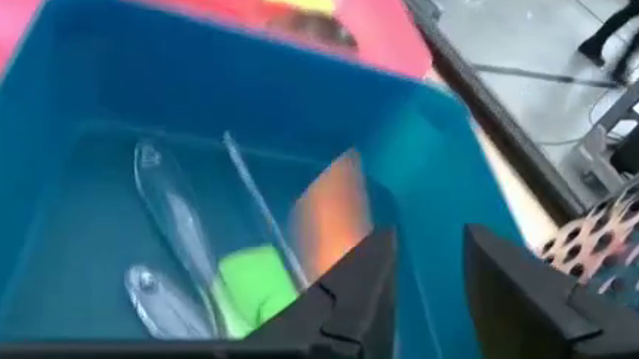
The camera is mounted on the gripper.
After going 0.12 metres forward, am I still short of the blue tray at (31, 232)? No.
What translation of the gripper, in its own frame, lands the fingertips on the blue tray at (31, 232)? Left: 0.134 metres; down: 0.027 metres; forward: 0.053 metres.
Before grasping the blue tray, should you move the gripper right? No.
